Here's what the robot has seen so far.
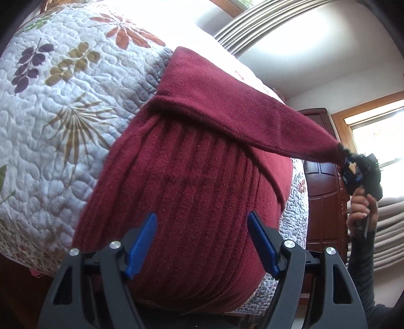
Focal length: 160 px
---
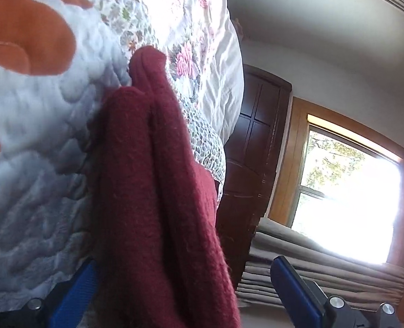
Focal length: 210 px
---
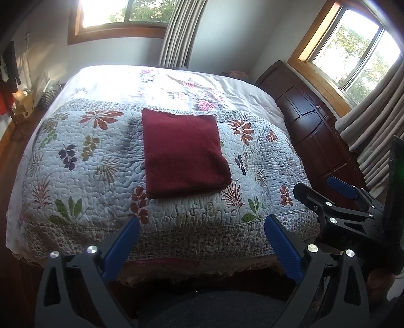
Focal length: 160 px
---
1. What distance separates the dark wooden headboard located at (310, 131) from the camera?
98.5 cm
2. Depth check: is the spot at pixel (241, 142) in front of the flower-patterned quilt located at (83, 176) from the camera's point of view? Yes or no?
No
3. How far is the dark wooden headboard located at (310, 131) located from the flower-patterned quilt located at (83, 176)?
140.8 cm
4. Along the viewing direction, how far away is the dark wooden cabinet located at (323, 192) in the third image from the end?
90.3 cm
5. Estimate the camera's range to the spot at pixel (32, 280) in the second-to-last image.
7.7 cm
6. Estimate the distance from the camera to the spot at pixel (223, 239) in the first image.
19.7 cm
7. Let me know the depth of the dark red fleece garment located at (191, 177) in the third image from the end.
18.6 cm
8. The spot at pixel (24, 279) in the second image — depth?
7.0 cm
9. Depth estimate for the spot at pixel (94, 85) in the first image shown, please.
14.5 cm
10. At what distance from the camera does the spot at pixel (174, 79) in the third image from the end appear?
19.3 cm
